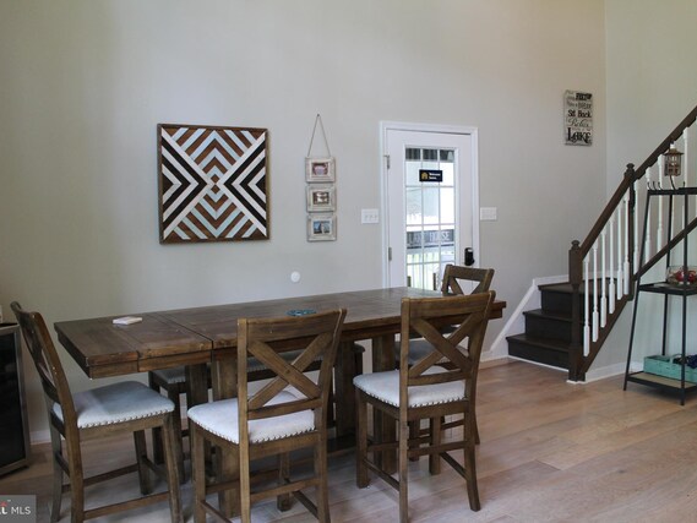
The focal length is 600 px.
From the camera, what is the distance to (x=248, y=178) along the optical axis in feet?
13.2

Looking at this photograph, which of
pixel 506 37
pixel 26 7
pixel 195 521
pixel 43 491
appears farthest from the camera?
pixel 506 37

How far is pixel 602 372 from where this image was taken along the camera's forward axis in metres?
4.71

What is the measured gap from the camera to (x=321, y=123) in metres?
4.34

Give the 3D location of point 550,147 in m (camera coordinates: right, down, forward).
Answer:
(1.87, -1.05, 5.57)

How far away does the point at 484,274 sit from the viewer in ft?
11.0

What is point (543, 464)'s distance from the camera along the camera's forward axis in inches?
122

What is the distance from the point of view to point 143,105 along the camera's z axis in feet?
12.2

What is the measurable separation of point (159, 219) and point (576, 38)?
13.9 ft

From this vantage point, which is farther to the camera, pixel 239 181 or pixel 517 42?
pixel 517 42

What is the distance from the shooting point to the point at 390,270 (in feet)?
15.4

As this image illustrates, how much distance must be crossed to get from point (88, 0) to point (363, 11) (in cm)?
192

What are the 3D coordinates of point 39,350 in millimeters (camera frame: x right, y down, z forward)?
(-1243, 360, 2405)

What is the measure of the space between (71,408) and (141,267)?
159cm

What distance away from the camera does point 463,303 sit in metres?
2.42

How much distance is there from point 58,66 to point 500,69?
3507mm

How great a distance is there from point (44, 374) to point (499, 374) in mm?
3498

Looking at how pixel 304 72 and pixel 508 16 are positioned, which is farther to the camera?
pixel 508 16

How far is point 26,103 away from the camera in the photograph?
343 centimetres

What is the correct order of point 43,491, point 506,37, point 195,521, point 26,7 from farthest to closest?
point 506,37
point 26,7
point 43,491
point 195,521

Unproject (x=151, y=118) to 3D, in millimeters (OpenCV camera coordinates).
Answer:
(-1238, -900, 3756)

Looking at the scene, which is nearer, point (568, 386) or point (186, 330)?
point (186, 330)

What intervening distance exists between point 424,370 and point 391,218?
2292mm
